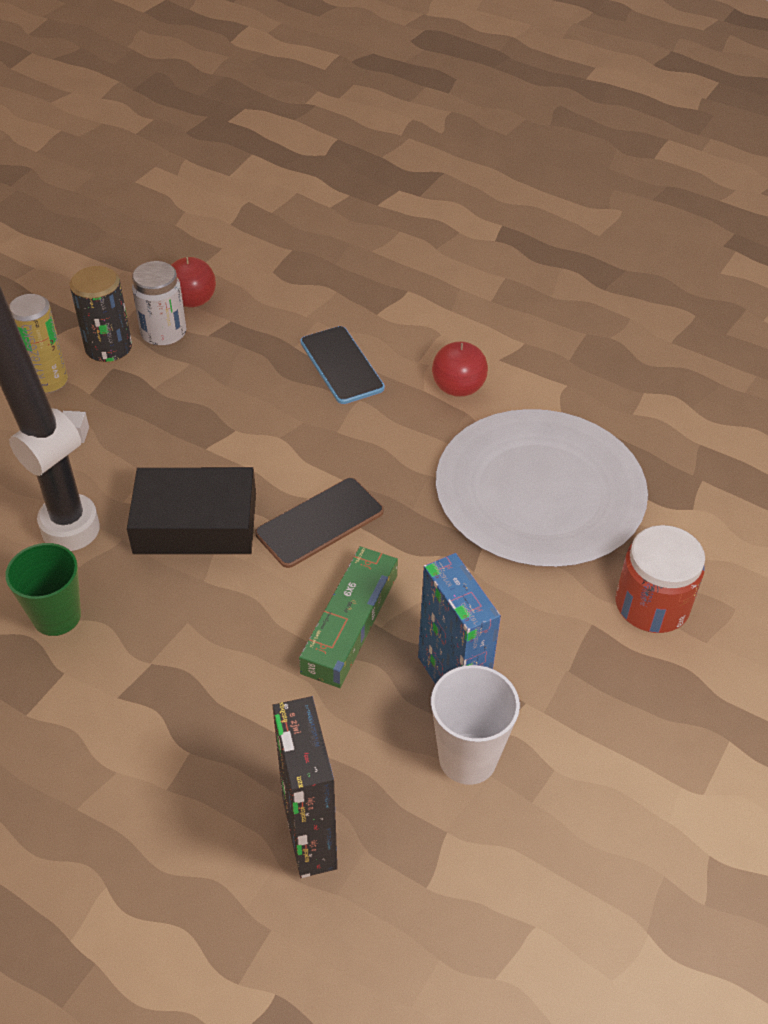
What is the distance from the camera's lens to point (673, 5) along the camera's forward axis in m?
2.359

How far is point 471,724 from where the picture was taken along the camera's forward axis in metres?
1.261

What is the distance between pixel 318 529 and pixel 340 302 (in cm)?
44.3

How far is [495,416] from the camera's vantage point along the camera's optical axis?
1.574 metres

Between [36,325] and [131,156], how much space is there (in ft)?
1.925

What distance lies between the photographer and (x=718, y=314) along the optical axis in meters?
1.739

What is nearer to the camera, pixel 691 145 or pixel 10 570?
pixel 10 570

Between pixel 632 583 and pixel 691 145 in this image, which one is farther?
pixel 691 145

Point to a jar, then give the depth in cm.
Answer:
(158, 303), 161.4 cm

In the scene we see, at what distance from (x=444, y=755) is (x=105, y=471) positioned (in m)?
0.602

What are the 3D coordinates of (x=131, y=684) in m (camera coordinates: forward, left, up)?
(1.312, 0.279, -0.191)

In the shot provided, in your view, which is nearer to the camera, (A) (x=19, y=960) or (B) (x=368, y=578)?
(A) (x=19, y=960)

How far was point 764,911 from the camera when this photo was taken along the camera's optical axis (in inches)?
45.38

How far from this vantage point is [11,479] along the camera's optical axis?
1.508 metres

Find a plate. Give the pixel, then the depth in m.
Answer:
(541,487), 1.506 m

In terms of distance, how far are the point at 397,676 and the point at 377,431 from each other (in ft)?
1.258

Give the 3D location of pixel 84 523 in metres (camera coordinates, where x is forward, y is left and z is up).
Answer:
(1.417, 0.358, -0.014)

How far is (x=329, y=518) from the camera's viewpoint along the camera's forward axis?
1.462 meters

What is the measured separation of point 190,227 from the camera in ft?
6.102
